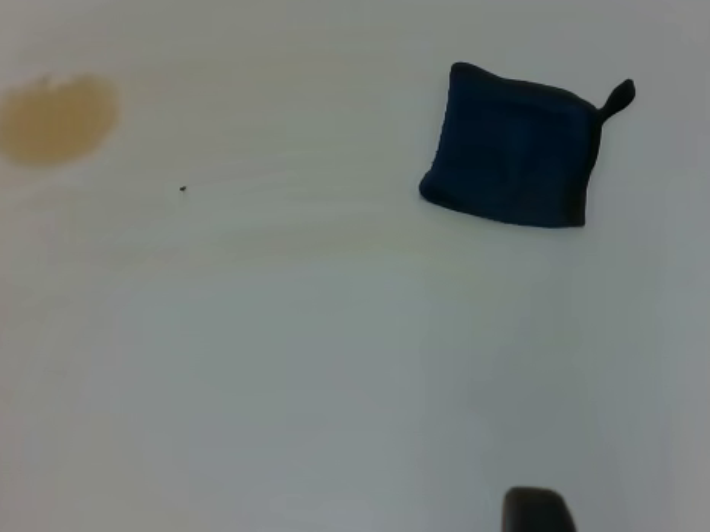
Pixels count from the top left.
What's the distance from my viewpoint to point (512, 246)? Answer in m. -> 0.579
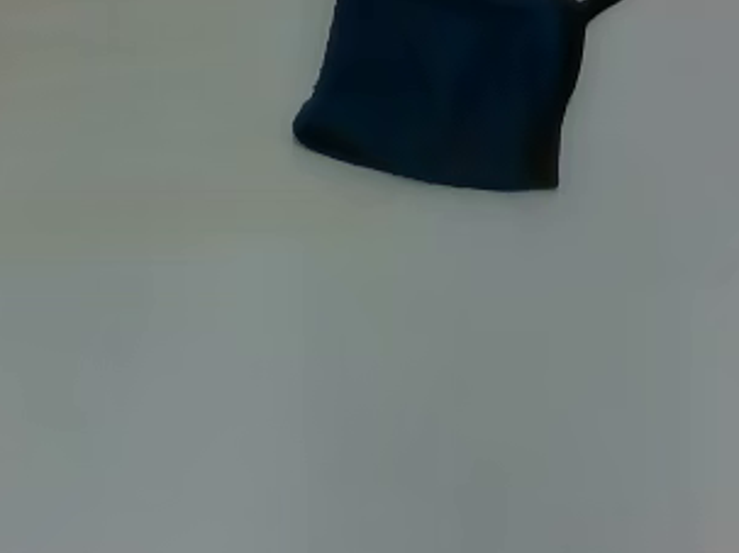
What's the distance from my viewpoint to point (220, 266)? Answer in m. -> 0.566
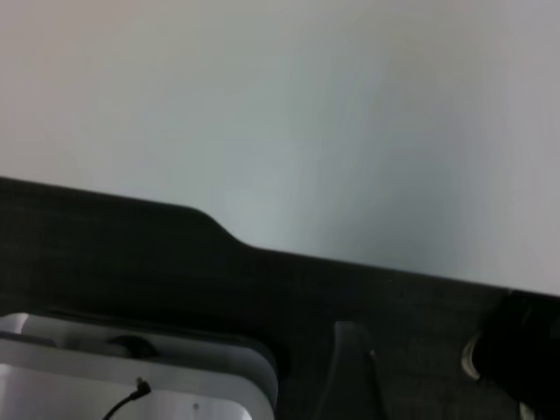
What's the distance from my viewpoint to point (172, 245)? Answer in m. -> 1.187
